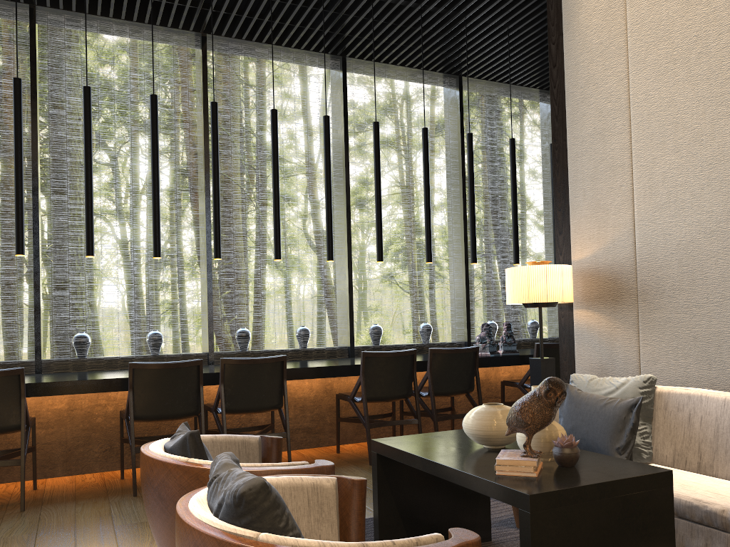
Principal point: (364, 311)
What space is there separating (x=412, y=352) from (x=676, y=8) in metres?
2.74

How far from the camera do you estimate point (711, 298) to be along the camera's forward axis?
2.96m

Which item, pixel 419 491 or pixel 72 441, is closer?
pixel 419 491

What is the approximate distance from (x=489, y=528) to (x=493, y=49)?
553cm

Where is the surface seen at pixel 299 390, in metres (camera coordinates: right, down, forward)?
(-0.54, 0.66, 5.25)

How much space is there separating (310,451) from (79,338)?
2392 mm

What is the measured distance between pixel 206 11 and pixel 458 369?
13.3ft

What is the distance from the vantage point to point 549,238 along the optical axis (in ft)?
26.4

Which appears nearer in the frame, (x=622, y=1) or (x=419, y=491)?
(x=419, y=491)

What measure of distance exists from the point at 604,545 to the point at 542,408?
0.44m

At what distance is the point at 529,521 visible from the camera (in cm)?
178

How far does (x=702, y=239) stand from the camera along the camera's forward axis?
2997 millimetres

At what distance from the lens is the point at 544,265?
11.4 ft

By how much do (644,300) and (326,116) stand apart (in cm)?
323

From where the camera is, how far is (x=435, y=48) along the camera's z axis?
6720mm

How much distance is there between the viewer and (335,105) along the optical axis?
6852 mm

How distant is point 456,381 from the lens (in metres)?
5.02

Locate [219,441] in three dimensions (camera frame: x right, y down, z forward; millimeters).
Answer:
(-602, 542, 2606)

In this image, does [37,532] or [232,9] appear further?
[232,9]

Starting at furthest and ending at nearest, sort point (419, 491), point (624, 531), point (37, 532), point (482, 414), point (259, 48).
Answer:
point (259, 48) → point (37, 532) → point (419, 491) → point (482, 414) → point (624, 531)

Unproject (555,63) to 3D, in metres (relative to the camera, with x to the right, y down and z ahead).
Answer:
(1.17, -1.52, 3.87)

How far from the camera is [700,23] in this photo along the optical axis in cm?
299

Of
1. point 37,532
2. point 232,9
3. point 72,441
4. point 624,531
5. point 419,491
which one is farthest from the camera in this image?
point 232,9
